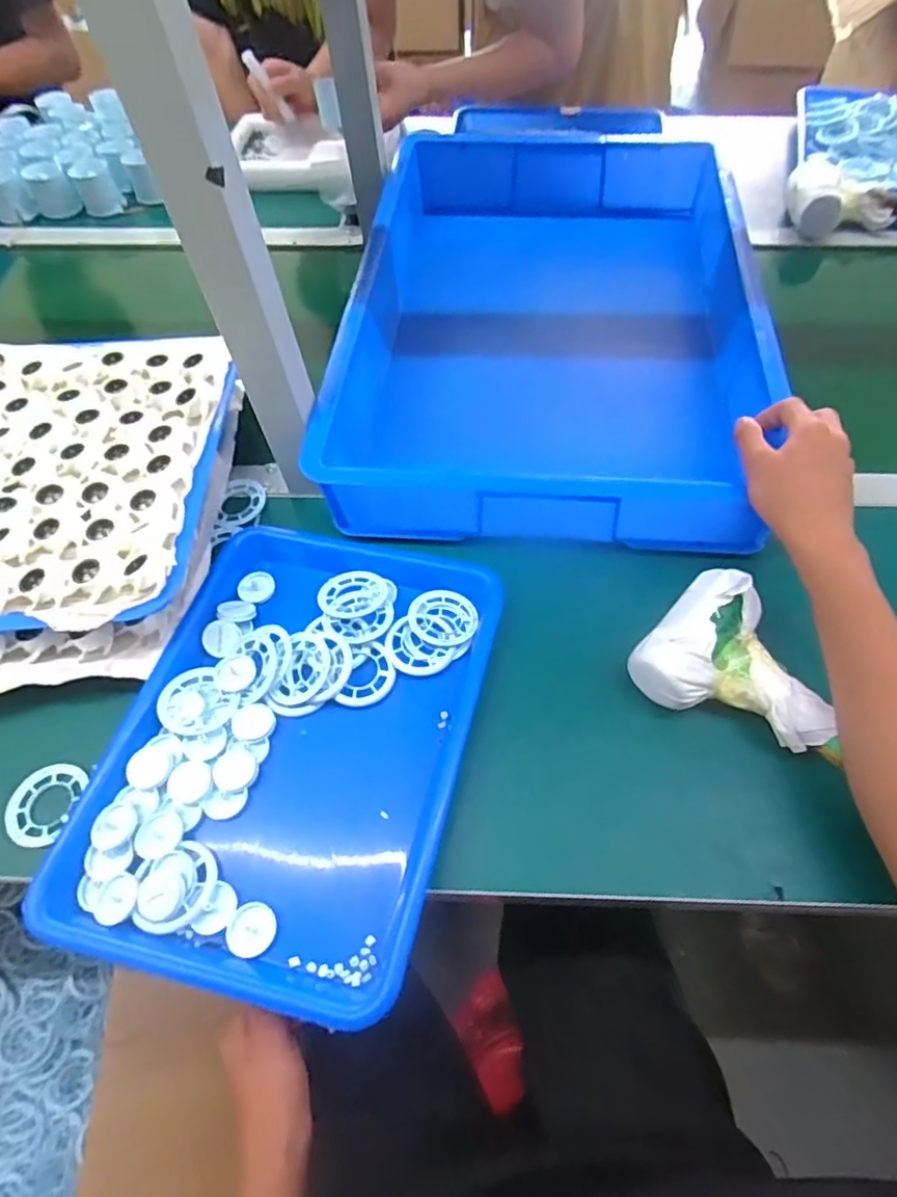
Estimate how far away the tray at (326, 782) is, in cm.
47.6
